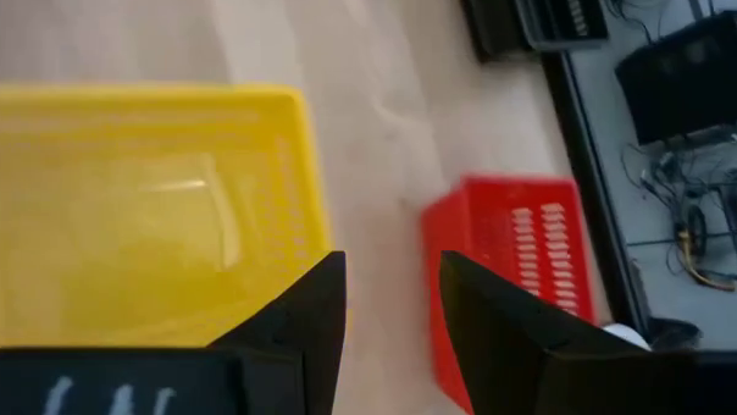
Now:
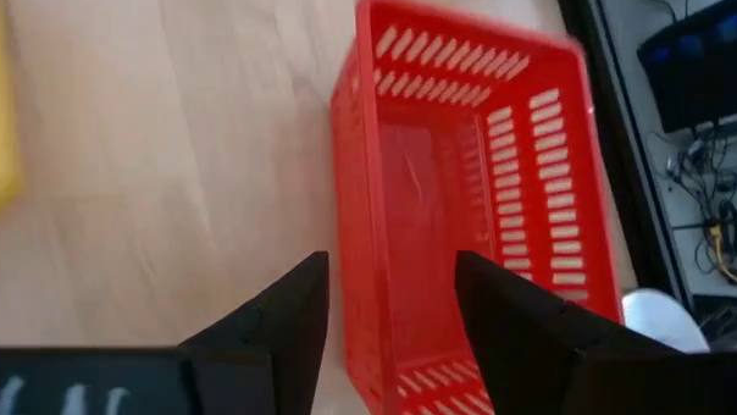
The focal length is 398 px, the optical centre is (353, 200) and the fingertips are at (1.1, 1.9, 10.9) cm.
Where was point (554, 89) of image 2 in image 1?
[557, 203]
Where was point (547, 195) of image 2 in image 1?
[553, 267]
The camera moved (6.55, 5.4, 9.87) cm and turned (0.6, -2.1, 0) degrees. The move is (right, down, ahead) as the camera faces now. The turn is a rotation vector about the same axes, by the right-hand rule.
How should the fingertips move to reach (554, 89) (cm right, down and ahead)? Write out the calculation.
Same point in image 1: (557, 203)
Lens distortion: small
Without the rotation = (557, 203) rotated by (-0.6, 2.1, 0) degrees = (576, 207)
Shift in y = 207 − 89 = 118 px
Pixels from centre = 207 − 200 = 7 px
Depth = (focal length × move down − pixels from centre × move ahead) / shift = (398 × 5.4 − 7 × 9.87) / 118 = (2149.2 − 69.09) / 118 = 2080.11 / 118 = 17.6 cm
Right of the camera = (x − centre x) × depth / focal length = (554 − 353) × 17.6 / 398 = 8.9 cm
Down from the camera = (y − centre y) × depth / focal length = (89 − 200) × 17.6 / 398 = -4.9 cm
From the fingertips = (right, down, depth) − fingertips = (8.9, -4.9, 17.6) − (1.1, 1.9, 10.9) = (7.8, -6.8, 6.7) cm
Would closing now pinch that exact spot? no
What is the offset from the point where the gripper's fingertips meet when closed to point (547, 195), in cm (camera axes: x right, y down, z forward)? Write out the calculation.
Same point in image 1: (553, 267)
Lens distortion: small
Without the rotation = (553, 267) rotated by (-0.6, 2.1, 0) degrees = (572, 273)
Shift in y = 273 − 195 = 78 px
Pixels from centre = 273 − 200 = 73 px
Depth = (focal length × move down − pixels from centre × move ahead) / shift = (398 × 5.4 − 73 × 9.87) / 78 = (2149.2 − 720.51) / 78 = 1428.69 / 78 = 18.3 cm
Right of the camera = (x − centre x) × depth / focal length = (547 − 353) × 18.3 / 398 = 8.9 cm
Down from the camera = (y − centre y) × depth / focal length = (195 − 200) × 18.3 / 398 = -0.2 cm
From the fingertips = (right, down, depth) − fingertips = (8.9, -0.2, 18.3) − (1.1, 1.9, 10.9) = (7.8, -2.1, 7.4) cm
Would closing now pinch that exact spot? no
